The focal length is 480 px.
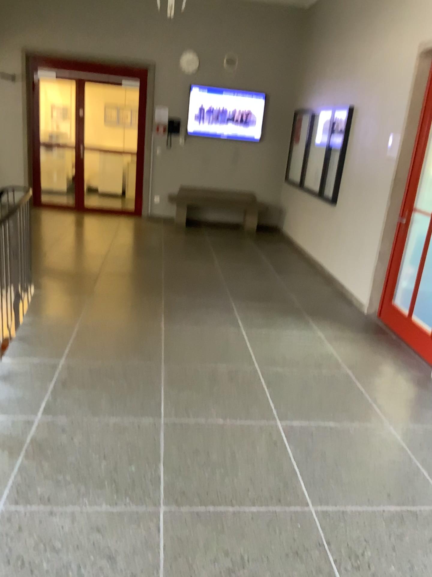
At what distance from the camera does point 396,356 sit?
3.79 metres

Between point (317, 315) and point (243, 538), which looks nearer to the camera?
point (243, 538)

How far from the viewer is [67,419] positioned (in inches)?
103

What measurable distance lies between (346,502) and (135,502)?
968 millimetres

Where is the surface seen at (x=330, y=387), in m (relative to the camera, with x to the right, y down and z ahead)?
(0.77, 0.70, 3.22)

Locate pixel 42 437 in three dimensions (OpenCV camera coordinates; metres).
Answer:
(-0.88, 0.79, 2.46)

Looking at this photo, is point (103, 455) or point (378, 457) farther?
point (378, 457)

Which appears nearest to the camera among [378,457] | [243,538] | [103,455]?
[243,538]

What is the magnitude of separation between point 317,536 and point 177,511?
0.60 metres

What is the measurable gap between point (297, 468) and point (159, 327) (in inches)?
70.1

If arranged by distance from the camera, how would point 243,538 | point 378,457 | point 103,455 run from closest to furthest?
1. point 243,538
2. point 103,455
3. point 378,457

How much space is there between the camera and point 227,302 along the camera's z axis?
14.9ft

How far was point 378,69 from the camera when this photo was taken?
475cm

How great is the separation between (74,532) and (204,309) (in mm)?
2551

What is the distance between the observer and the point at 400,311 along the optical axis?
4.32 metres

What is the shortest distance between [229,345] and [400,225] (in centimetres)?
205

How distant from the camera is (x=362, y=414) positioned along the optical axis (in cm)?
294

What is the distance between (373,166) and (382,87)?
0.74 meters

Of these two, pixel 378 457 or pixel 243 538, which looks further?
pixel 378 457

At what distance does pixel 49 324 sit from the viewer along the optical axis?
12.2ft

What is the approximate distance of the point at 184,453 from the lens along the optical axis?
2.45 meters

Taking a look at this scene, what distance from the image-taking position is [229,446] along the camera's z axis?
99.8 inches

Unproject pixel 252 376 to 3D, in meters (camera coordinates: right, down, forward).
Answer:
(0.25, 0.64, 3.26)
